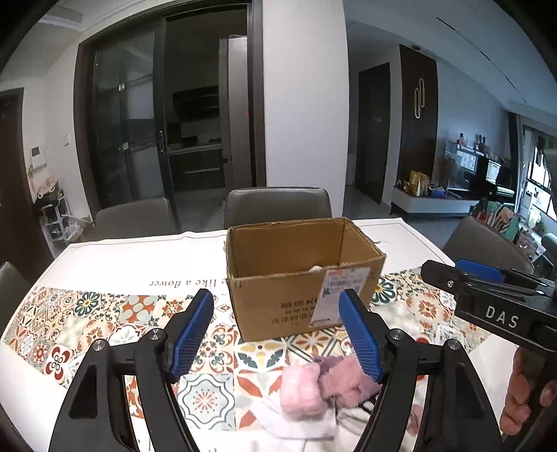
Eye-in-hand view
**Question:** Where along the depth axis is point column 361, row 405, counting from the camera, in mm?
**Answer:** Approximately 192 mm.

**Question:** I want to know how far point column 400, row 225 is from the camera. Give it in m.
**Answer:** Looks like 0.705 m.

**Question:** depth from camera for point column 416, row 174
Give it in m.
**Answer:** Close to 2.029 m.

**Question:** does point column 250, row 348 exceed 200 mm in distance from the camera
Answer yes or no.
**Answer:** yes

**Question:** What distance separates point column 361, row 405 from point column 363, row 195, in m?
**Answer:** I'd say 3.360 m.

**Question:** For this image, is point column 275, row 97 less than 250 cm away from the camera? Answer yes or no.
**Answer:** yes

